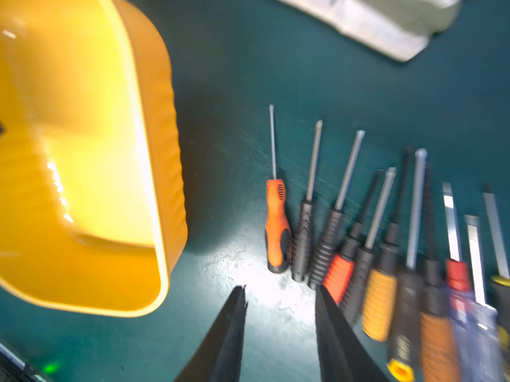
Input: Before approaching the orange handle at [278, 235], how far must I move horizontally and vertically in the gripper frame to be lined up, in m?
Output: Aligning the claw with the orange handle at [278, 235] in the tool frame takes 0.004 meters to the right and 0.043 meters down.
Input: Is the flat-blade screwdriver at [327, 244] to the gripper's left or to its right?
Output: Right, I think.
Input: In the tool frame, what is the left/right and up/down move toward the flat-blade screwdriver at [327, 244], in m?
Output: Go 0.049 meters to the right and 0.047 meters down.
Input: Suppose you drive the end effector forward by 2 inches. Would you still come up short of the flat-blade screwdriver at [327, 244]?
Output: yep
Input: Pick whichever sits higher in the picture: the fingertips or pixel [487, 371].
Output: In the picture, the fingertips appear higher than pixel [487, 371].
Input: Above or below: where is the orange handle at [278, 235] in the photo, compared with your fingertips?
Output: In the photo, the orange handle at [278, 235] is above the fingertips.
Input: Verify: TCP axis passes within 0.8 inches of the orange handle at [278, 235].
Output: nope
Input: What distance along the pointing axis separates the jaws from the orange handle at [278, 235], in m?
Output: Estimated 0.102 meters.
